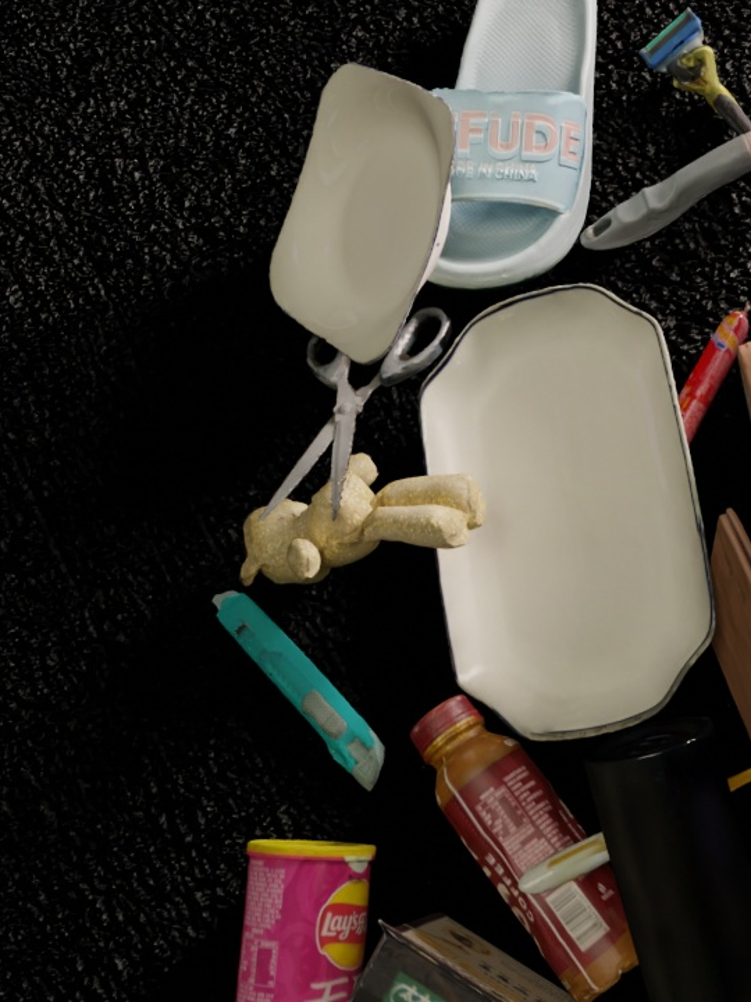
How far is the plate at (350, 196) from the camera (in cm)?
78.3
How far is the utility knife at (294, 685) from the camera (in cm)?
76.8
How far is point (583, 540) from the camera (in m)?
0.724
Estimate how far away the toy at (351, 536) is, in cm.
74.5
